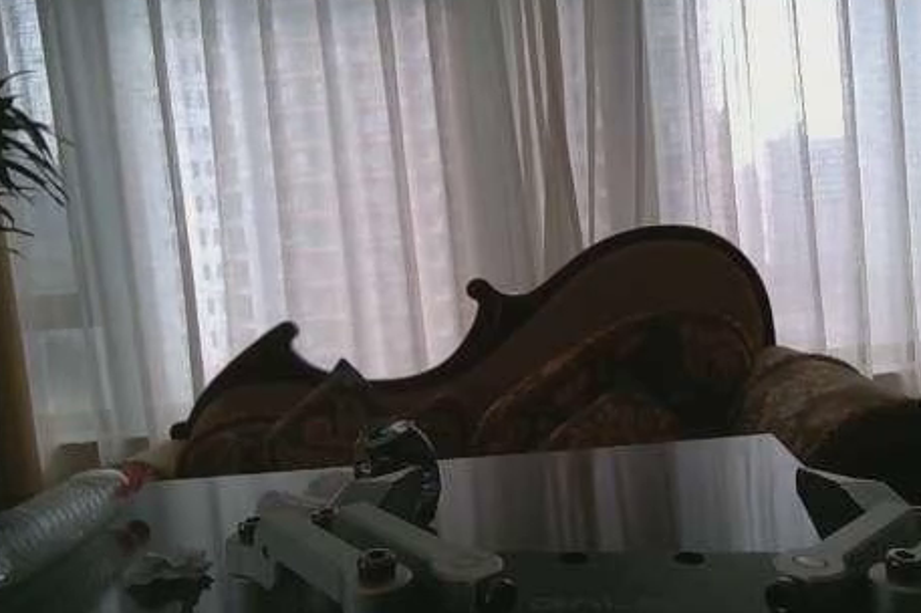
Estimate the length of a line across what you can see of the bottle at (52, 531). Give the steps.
Real size ≈ 5.7 cm
Edges: (35, 497), (62, 551)
Size in pixels = sqrt((62 - 35)^2 + (551 - 497)^2) = 60 px
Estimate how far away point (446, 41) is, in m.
2.726
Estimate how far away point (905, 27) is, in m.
2.739
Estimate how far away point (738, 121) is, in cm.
277.3
